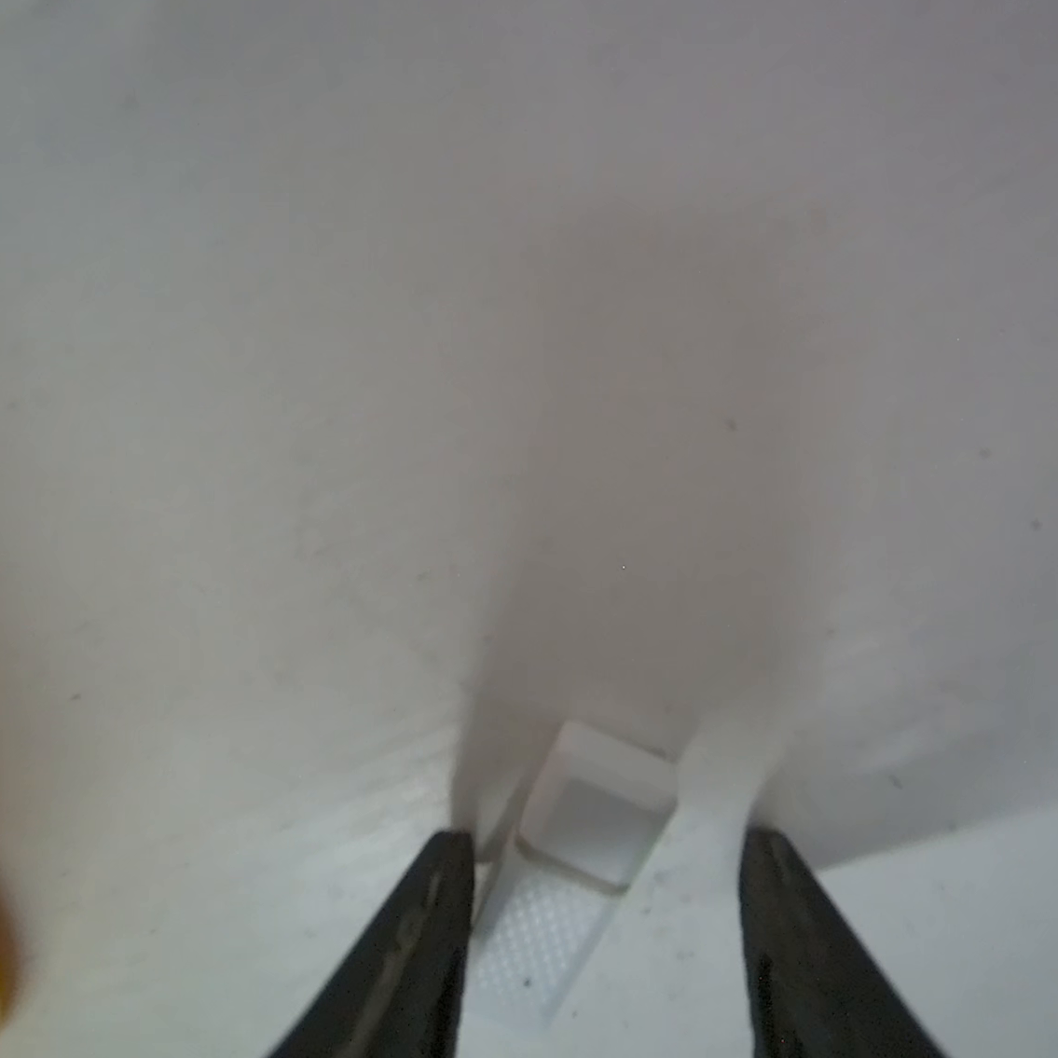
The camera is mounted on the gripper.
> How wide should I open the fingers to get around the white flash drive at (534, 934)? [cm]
1.8 centimetres
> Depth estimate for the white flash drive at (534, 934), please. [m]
0.093 metres
